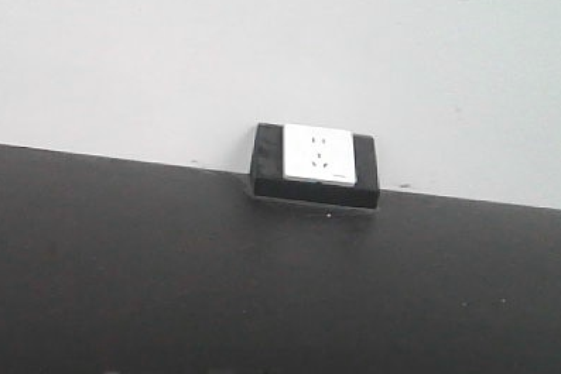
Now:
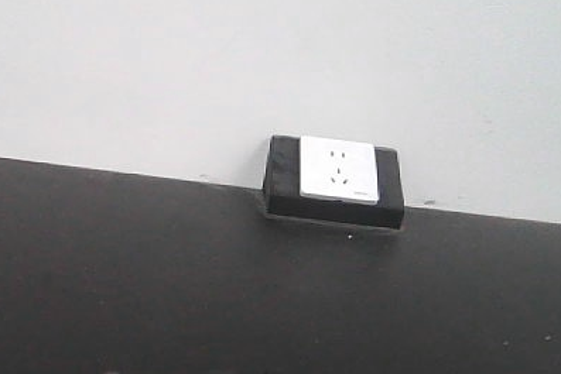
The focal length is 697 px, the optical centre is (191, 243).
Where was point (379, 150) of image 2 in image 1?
[357, 137]
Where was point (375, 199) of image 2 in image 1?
[352, 182]
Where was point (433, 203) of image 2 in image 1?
[407, 187]
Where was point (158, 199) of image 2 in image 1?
[152, 182]
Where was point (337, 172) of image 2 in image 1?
[317, 157]
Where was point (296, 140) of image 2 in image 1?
[279, 127]
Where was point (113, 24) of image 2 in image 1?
[110, 20]
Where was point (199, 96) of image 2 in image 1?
[190, 87]
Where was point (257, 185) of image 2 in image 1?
[244, 169]
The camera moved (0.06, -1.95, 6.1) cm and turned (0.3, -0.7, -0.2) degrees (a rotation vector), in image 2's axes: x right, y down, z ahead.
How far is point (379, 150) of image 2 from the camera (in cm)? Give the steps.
Same point in image 1: (357, 137)
Lens distortion: small
Corrected for the turn = (357, 137) rotated by (-0.3, 0.7, 0.2) degrees = (366, 141)
Parallax in x = 366 - 379 = -13 px
Pixels from centre = 366 - 191 = 175 px
Depth = (focal length * move right - pixels from centre * move ahead) / parallax = (697 * 0.06 - 175 * 6.1) / (-13) = (41.82 - 1067.5) / (-13) = -1025.68 / (-13) = 78.9 cm
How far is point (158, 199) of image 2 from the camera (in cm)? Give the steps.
Same point in image 1: (152, 182)
Lens distortion: small
Corrected for the turn = (152, 182) rotated by (-0.3, 0.7, 0.2) degrees = (161, 186)
Parallax in y = 186 - 199 = -13 px
Pixels from centre = 186 - 243 = -57 px
Depth = (focal length * move down - pixels from centre * move ahead) / parallax = (697 * (-1.95) - (-57) * 6.1) / (-13) = (-1359.15 - (-347.7)) / (-13) = -1011.45 / (-13) = 77.8 cm
